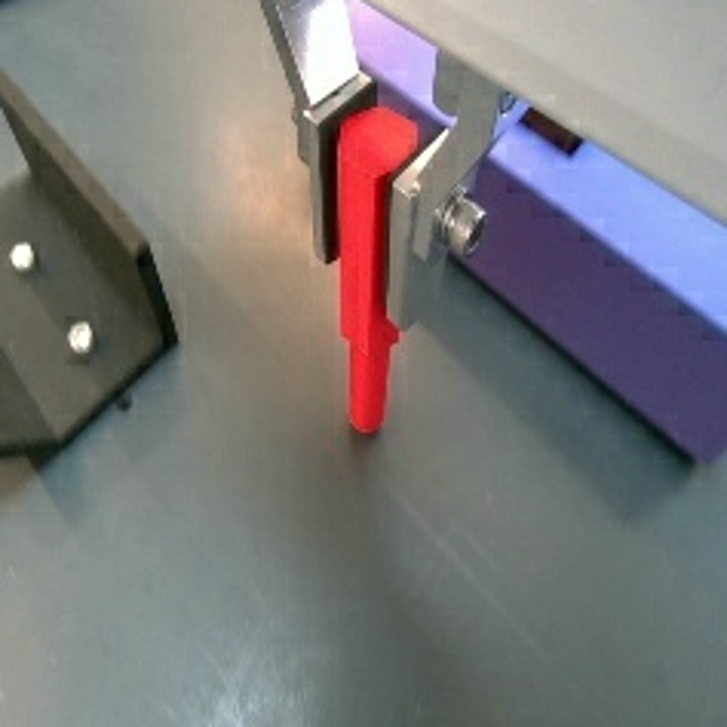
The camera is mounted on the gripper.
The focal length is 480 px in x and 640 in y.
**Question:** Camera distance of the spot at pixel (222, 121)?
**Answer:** 28.3 cm

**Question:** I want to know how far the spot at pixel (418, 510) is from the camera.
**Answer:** 19.0 cm

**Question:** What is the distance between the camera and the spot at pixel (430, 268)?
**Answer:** 13.5 cm

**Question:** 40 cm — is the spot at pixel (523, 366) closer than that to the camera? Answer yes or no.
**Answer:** Yes

